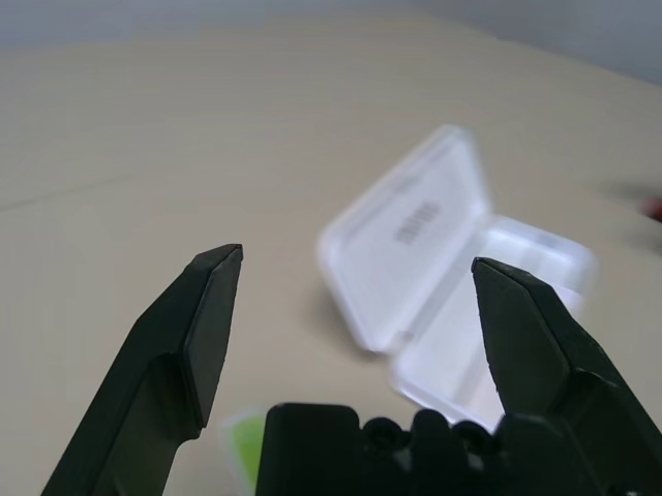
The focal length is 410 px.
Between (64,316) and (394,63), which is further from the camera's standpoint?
(394,63)

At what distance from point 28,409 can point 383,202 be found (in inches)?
9.41

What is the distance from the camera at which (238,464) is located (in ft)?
0.683

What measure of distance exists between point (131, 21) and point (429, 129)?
0.671 meters

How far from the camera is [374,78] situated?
61.7 centimetres

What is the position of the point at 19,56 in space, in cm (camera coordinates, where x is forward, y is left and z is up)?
(73.1, 55.9, 35.1)

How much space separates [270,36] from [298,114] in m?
0.372

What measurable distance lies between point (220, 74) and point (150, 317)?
0.641 meters

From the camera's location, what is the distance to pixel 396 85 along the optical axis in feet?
1.938

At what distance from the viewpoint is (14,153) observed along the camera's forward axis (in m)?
0.460

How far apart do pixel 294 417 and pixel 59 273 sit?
1.066 feet

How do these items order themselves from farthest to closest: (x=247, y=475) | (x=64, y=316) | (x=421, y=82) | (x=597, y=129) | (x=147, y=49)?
(x=147, y=49)
(x=421, y=82)
(x=597, y=129)
(x=64, y=316)
(x=247, y=475)

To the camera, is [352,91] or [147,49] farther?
[147,49]

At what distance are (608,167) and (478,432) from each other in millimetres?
461

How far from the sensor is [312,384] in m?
0.243

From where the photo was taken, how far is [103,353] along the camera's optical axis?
0.259 metres

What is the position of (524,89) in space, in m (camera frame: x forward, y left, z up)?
(0.580, -0.279, 0.232)

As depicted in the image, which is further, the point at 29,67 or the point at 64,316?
the point at 29,67

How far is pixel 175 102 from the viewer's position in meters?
0.561

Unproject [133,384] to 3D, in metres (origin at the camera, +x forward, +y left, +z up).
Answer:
(0.069, 0.033, -0.023)

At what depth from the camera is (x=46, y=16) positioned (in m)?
0.756

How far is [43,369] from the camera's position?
0.251 meters

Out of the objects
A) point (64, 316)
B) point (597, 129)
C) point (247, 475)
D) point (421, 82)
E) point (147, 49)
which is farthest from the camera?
point (147, 49)
